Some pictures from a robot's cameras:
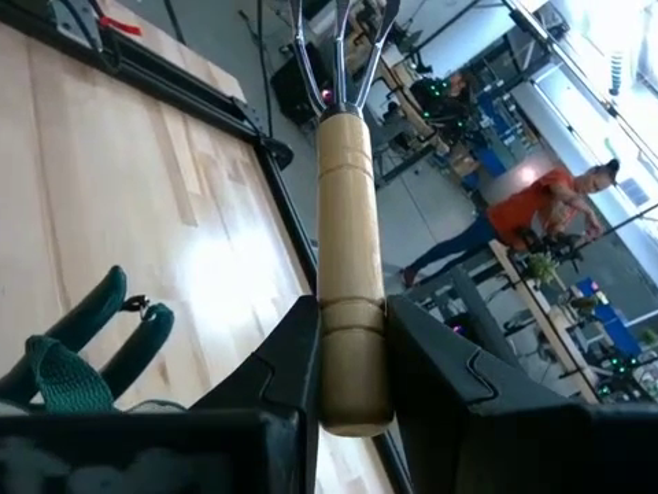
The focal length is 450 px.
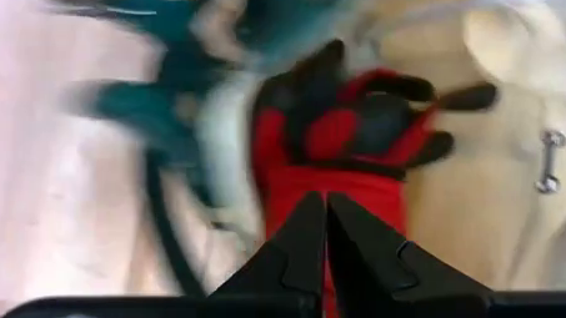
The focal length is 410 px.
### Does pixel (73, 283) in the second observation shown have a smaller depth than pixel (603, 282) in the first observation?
Yes

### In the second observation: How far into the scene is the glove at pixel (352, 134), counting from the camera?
Approx. 0.20 m

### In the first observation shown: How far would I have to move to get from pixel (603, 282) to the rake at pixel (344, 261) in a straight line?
Approx. 4.68 m

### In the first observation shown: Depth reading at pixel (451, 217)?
Approx. 4.70 m

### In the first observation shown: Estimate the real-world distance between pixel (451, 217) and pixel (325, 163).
Approx. 4.77 m

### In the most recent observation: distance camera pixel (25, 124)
Approx. 0.23 m

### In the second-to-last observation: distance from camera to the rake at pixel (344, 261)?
Approx. 0.10 m

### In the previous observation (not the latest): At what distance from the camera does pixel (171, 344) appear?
Approx. 0.38 m

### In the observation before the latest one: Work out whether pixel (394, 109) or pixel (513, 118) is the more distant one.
Pixel (513, 118)

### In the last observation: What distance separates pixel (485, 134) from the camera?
Approx. 0.19 m

